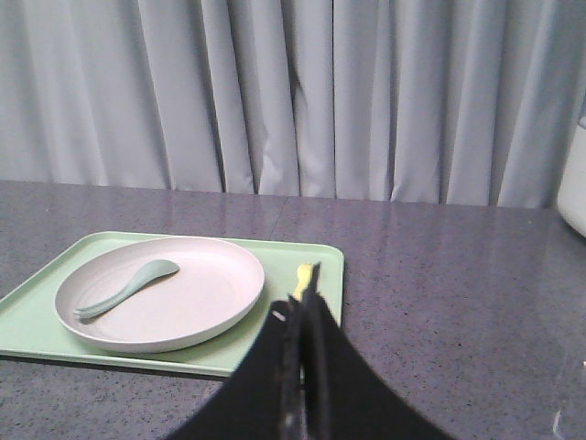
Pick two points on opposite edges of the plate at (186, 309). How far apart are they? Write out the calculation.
True size ≈ 21.5 cm
Edge pixels: (58, 315), (263, 274)
Apparent size = √((263 − 58)² + (315 − 274)²) = 209 px
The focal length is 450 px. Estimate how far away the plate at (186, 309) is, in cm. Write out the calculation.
Distance = focal length × true size / apparent size = 450 × 21.5 / 209 = 46.3 cm
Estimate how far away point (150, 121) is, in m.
0.870
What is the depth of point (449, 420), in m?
0.372
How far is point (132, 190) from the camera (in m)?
0.899
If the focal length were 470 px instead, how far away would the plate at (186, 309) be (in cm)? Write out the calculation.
Distance = focal length × true size / apparent size = 470 × 21.5 / 209 = 48.3 cm
